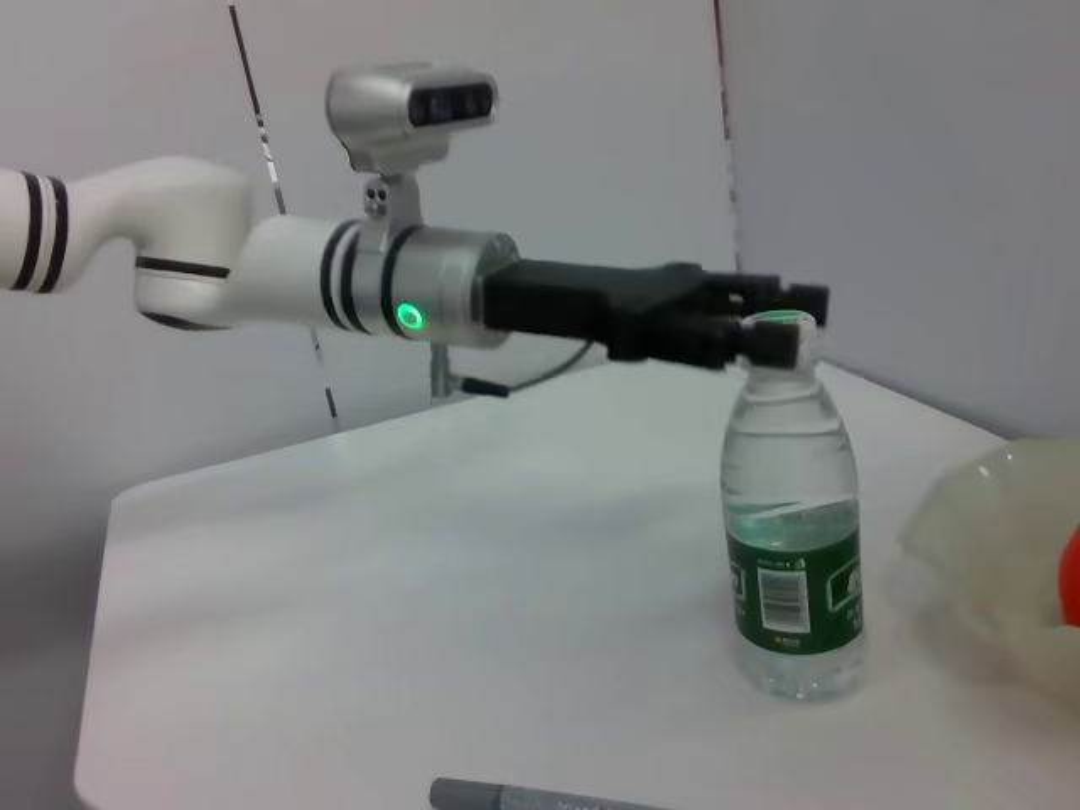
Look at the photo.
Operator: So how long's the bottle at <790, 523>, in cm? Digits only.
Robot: 18.0
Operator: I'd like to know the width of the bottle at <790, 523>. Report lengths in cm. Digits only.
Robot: 5.8
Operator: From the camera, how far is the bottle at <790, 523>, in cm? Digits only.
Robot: 44.3
